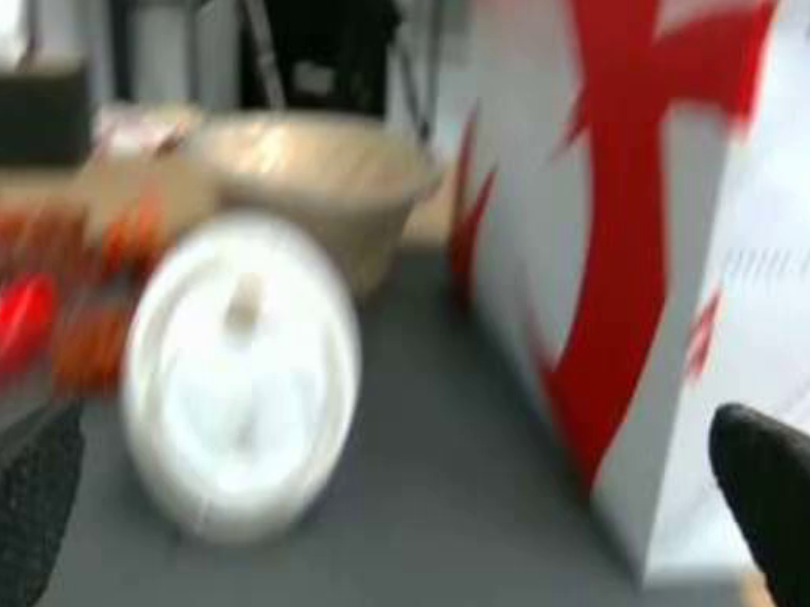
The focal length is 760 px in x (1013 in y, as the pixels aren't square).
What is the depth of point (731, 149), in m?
0.24
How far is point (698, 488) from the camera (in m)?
0.28
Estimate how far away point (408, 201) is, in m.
0.45
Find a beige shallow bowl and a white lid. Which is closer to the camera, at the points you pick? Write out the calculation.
Beige shallow bowl: pixel (365, 168), depth ~ 56.2 cm
White lid: pixel (241, 355), depth ~ 29.2 cm
Compare the depths: 29.2 < 56.2
Closer to the camera: white lid
